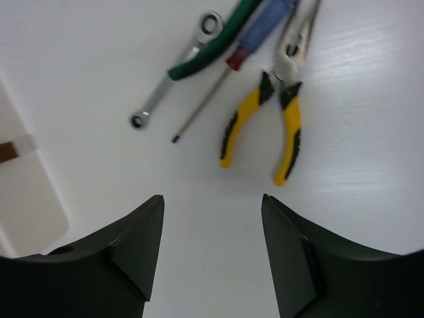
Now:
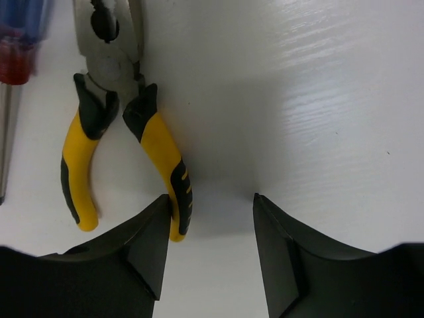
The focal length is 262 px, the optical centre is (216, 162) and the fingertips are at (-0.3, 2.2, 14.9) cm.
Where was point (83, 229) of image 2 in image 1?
[222, 166]
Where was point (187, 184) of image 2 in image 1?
[299, 142]
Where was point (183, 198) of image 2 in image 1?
[296, 150]
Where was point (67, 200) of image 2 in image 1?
[225, 140]
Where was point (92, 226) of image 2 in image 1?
[227, 165]
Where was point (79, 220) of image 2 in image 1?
[224, 157]
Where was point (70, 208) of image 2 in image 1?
[223, 144]
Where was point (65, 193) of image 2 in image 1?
[227, 134]
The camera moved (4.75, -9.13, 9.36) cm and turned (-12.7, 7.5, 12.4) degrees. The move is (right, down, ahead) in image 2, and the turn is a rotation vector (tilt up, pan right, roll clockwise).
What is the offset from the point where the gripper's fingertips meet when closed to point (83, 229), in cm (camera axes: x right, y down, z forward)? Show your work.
Match in image 1: (222, 166)
Lens distortion: small
Corrected for the turn = (222, 166) rotated by (12.7, -7.5, -12.4) degrees = (182, 110)
Disparity in y = 110 - 229 = -119 px
Pixels from centre = 110 - 162 = -52 px
Depth = (focal length · move down - pixels from centre · move ahead) / disparity = (262 · (-9.13) - (-52) · 9.36) / (-119) = (-2392.06 - (-486.72)) / (-119) = -1905.34 / (-119) = 16.0 cm
Right of the camera = (x - centre x) · depth / focal length = (83 - 216) · 16.0 / 262 = -8.1 cm
Down from the camera = (y - centre y) · depth / focal length = (229 - 162) · 16.0 / 262 = 4.1 cm
Offset = (right, down, depth) - fingertips = (-8.1, 4.1, 16.0) - (-0.3, 2.2, 14.9) = (-7.8, 1.9, 1.1) cm
Is that point where the fingertips would close? no
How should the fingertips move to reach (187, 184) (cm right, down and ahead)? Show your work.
Match in image 1: (299, 142)
Lens distortion: small
Corrected for the turn = (299, 142) rotated by (12.7, -7.5, -12.4) degrees = (253, 69)
Disparity in y = 69 - 184 = -115 px
Pixels from centre = 69 - 162 = -93 px
Depth = (focal length · move down - pixels from centre · move ahead) / disparity = (262 · (-9.13) - (-93) · 9.36) / (-115) = (-2392.06 - (-870.48)) / (-115) = -1521.58 / (-115) = 13.2 cm
Right of the camera = (x - centre x) · depth / focal length = (187 - 216) · 13.2 / 262 = -1.5 cm
Down from the camera = (y - centre y) · depth / focal length = (184 - 162) · 13.2 / 262 = 1.1 cm
Offset = (right, down, depth) - fingertips = (-1.5, 1.1, 13.2) - (-0.3, 2.2, 14.9) = (-1.2, -1.1, -1.7) cm
Is that point where the fingertips would close? no
